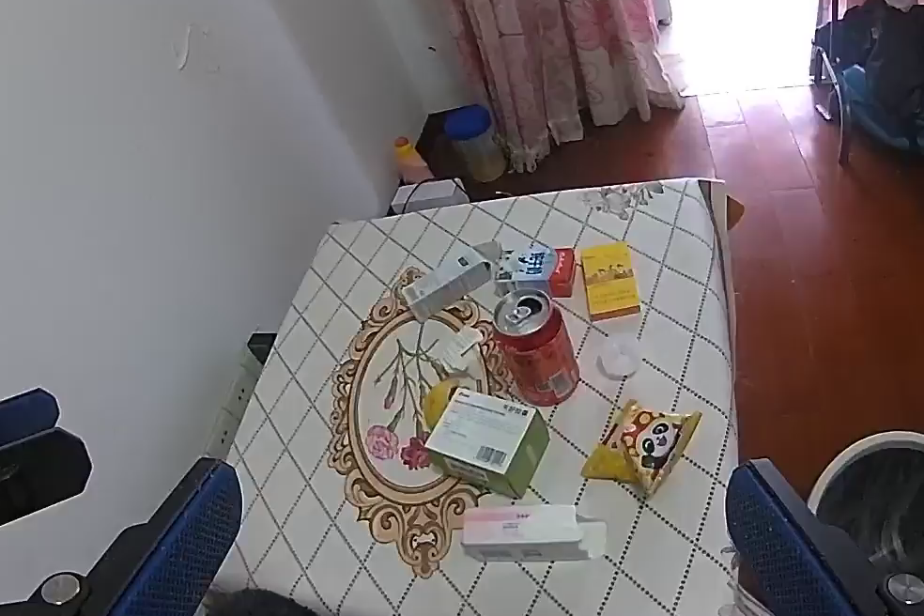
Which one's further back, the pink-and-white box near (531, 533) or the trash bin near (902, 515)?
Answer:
The farther one is the trash bin.
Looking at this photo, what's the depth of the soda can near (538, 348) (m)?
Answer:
Around 0.504 metres.
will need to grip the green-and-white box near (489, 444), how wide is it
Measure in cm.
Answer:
Close to 10.0 centimetres.
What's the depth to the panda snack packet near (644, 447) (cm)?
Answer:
Around 45.6 centimetres.
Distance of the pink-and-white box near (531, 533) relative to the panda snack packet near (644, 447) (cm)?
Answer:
Somewhere around 11.6 centimetres.
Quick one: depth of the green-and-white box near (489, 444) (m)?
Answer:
Around 0.495 metres.
